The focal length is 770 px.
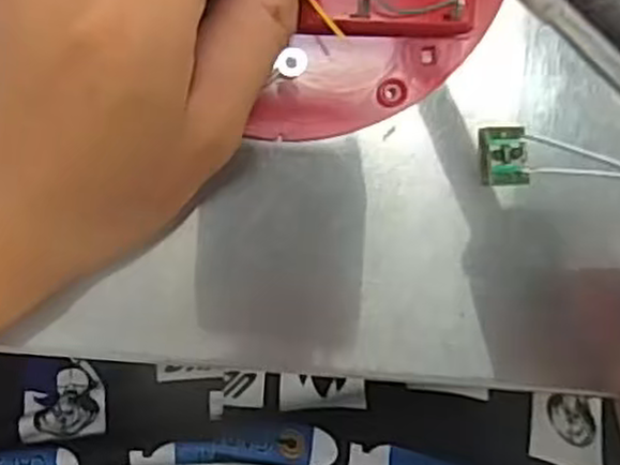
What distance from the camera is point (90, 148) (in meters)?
0.17

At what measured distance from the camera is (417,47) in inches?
9.15

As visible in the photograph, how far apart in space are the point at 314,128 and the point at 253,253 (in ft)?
0.90

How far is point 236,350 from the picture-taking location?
0.50 m

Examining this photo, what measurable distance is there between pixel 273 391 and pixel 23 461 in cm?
12.5

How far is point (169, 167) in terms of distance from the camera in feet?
0.60

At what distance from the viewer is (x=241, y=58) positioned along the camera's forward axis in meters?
0.19

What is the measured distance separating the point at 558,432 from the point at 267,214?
19.7cm

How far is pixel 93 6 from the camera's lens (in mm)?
147

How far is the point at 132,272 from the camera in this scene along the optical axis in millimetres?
480

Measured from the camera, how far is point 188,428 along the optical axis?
1.240 ft

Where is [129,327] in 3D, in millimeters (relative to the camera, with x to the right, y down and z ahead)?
(-117, 60, 480)

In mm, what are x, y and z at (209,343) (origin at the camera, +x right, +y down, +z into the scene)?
(-68, 70, 498)

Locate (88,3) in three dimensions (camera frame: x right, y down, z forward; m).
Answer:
(-0.045, -0.046, 0.147)

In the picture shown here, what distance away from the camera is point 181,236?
490 millimetres
